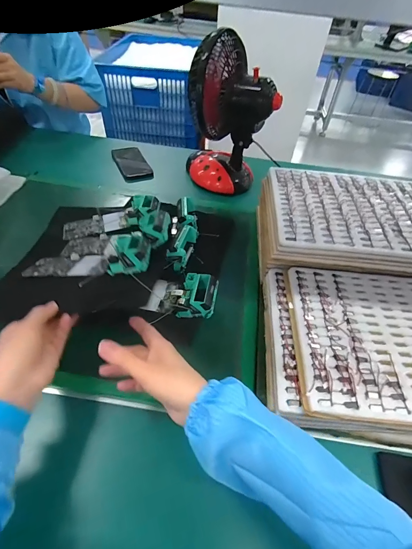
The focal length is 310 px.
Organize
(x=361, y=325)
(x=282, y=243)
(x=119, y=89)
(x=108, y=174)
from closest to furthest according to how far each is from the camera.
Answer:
1. (x=361, y=325)
2. (x=282, y=243)
3. (x=108, y=174)
4. (x=119, y=89)

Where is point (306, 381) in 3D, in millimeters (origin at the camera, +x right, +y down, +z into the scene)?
(127, 134, 385)

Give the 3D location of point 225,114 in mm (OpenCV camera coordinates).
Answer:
(45, -373, 711)

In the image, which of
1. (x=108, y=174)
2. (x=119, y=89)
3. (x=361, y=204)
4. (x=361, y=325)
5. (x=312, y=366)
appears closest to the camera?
(x=312, y=366)

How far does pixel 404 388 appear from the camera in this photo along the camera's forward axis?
38.1 cm

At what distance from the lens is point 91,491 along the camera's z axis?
36.7cm

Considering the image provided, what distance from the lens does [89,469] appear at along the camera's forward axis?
0.380 m

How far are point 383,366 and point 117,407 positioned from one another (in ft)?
1.185

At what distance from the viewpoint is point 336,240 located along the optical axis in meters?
0.490

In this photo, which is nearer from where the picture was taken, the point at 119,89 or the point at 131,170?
the point at 131,170

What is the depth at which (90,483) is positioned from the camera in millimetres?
371

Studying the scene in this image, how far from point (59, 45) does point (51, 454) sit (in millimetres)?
990

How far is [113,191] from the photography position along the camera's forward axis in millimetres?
740

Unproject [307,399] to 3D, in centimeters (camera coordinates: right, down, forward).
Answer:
(12.2, 15.0, 36.8)

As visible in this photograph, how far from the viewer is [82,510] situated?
35.5cm

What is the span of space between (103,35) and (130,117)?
139.5 cm

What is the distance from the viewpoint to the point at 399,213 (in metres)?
0.548

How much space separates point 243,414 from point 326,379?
166mm

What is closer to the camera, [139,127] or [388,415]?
[388,415]

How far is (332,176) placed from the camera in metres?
0.623

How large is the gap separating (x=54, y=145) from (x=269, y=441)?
93.3cm

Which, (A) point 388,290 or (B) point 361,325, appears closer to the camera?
(B) point 361,325

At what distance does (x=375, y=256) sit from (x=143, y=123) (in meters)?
1.197
